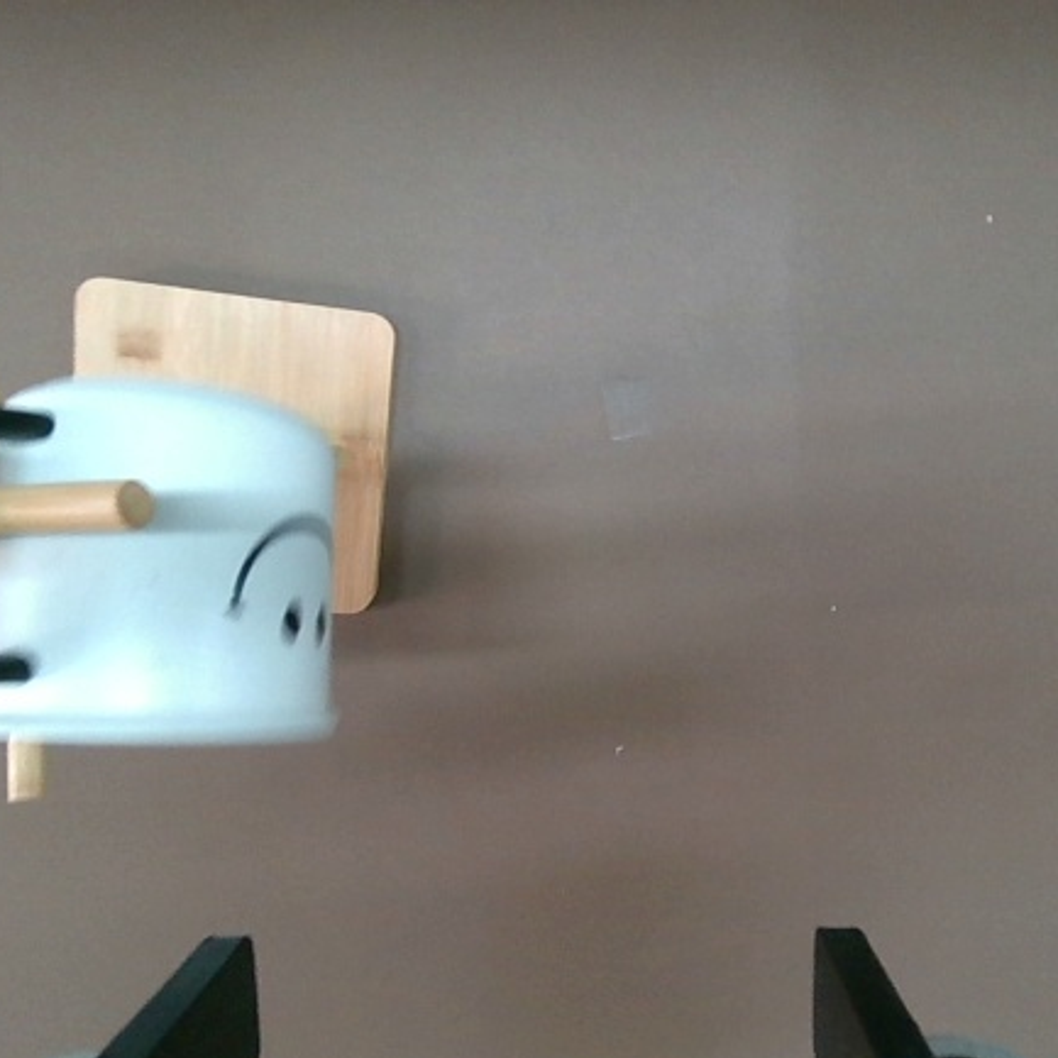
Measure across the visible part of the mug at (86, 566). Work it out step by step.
Physical span ≈ 8.1 cm
Endpoints: (86, 379), (86, 741)
Apparent span = 741 - 379 = 362 px
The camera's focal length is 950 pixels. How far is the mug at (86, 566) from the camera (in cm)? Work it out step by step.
Depth = focal length * physical span / apparent span = 950 * 8.1 / 362 = 21.3 cm
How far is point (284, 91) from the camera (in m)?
0.469
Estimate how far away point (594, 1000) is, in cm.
57.5
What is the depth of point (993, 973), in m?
0.586
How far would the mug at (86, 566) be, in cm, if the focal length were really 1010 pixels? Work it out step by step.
Depth = focal length * physical span / apparent span = 1010 * 8.1 / 362 = 22.6 cm
